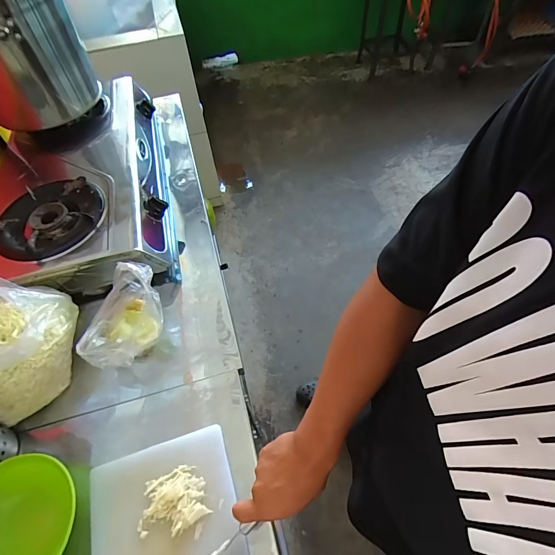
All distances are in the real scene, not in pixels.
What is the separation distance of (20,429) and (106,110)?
2.602ft

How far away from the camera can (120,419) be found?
581mm

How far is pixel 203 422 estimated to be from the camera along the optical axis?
570 mm

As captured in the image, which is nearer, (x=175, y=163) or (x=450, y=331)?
(x=450, y=331)

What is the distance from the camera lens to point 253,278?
5.403 feet

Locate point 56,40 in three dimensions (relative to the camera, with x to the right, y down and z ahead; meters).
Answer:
(-0.497, -0.532, 0.761)

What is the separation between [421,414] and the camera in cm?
34.9

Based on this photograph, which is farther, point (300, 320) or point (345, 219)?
point (345, 219)

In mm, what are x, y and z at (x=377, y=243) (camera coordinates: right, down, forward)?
(488, -167, 1697)

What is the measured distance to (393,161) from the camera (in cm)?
203.0

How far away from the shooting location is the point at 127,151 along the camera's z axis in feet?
2.74

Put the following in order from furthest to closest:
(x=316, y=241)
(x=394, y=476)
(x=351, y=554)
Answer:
1. (x=316, y=241)
2. (x=351, y=554)
3. (x=394, y=476)

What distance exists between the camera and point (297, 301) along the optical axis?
5.169 ft

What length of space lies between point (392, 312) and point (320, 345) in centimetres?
110.8

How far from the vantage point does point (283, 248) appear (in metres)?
1.71

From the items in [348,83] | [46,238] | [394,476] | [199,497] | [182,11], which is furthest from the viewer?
[348,83]

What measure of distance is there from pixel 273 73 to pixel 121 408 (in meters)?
2.44

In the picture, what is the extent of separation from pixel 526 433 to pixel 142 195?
74.7cm

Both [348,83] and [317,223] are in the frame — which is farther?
[348,83]

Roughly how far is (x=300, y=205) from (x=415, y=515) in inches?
64.42

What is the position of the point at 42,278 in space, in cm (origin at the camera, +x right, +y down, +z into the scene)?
(-44.4, 0.2, 64.1)

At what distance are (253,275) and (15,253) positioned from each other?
1085 mm

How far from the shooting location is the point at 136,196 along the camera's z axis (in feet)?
2.42
